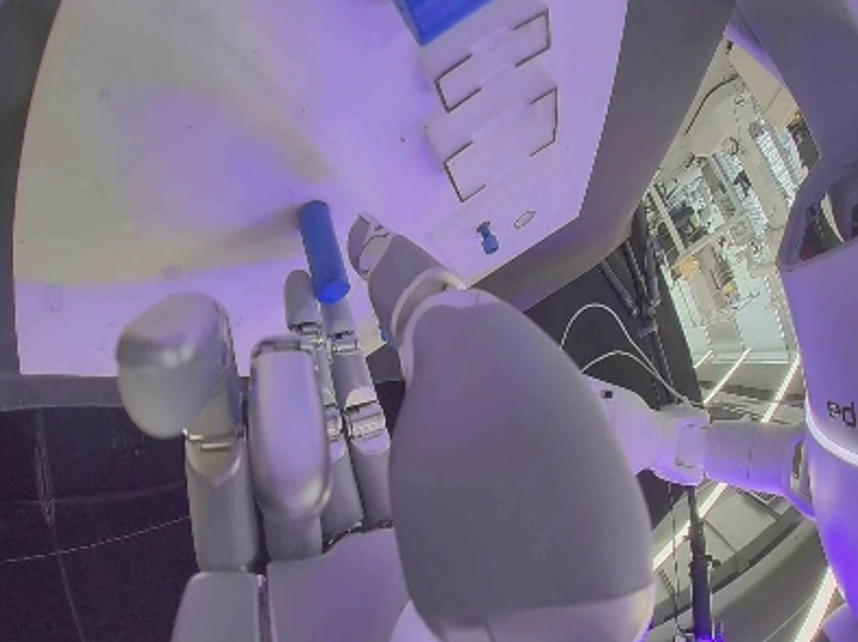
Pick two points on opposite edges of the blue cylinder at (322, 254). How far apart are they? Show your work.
Real size ≈ 4.2 cm
Opposite edges: (309, 204), (335, 301)
Size in the image = √((335 - 309)² + (301 - 204)²) = 100 px
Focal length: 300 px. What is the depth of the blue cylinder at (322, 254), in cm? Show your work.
Distance from the camera = focal length · real size / size in the image = 300 · 4.2 / 100 = 12.6 cm
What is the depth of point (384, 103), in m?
0.110
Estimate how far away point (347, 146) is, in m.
0.122
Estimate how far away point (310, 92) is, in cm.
9.2
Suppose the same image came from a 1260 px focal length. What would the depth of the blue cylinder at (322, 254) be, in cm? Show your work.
Distance from the camera = focal length · real size / size in the image = 1260 · 4.2 / 100 = 52.9 cm
